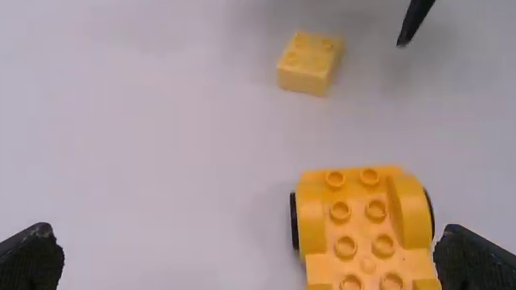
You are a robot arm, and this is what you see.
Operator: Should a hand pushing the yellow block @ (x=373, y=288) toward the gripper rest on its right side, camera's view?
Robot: yes
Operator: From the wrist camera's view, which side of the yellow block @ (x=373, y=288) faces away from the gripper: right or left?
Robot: right
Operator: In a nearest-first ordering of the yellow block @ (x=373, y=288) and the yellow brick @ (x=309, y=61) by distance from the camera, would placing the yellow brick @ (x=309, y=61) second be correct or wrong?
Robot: correct
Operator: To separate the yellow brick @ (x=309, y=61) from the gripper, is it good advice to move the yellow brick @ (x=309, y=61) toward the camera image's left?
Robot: no
